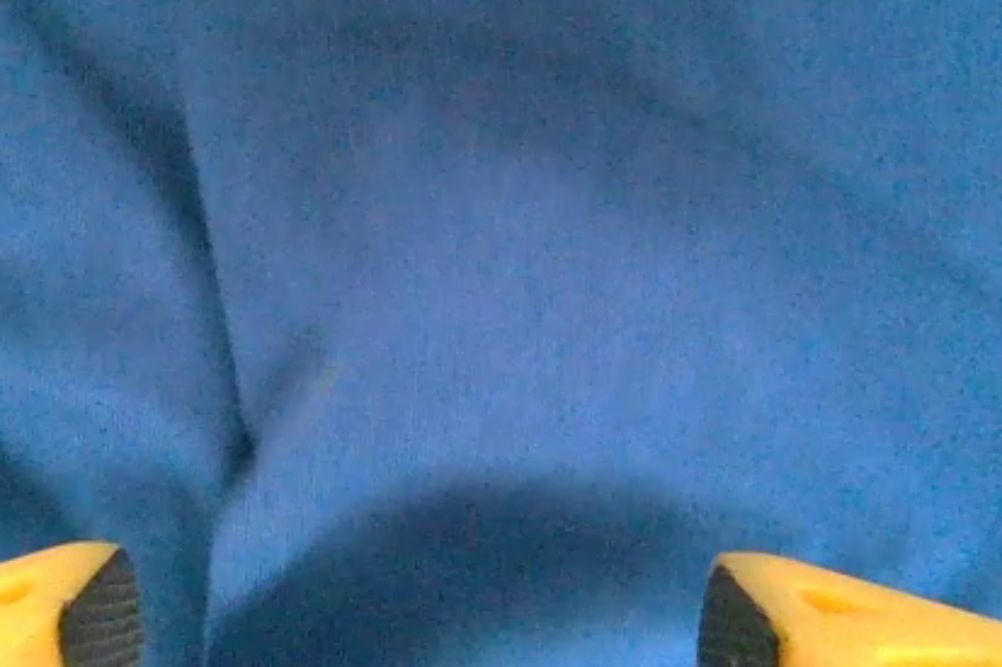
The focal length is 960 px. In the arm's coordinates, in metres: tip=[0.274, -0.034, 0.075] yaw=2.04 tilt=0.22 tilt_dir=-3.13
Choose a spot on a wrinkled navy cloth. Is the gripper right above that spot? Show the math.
Wrinkled navy cloth: at (484, 144)
Where the gripper would land: (383, 375)
Gap right in the picture ≈ 0.016 m
Gap up in the picture ≈ 0.036 m
Picture right, in the arm's axes = (cos(yaw), sin(yaw)) = (cos(2.04), sin(2.04)) = (-0.452, 0.892)
Picture up, in the arm's axes = (-sin(yaw), cos(yaw)) = (-0.892, -0.452)
Move = gap right × picture right + gap up × picture up = 0.016 × (-0.452, 0.892) + 0.036 × (-0.892, -0.452) = (-0.039, -0.002) m
New position = tip + move = (0.274, -0.034) + (-0.039, -0.002) = (0.235, -0.036) m
Length of the move = √((-0.039)² + (-0.002)²) = 0.039 m
Lined up (within 0.02 m)? 0.039 ≥ 0.02, so no
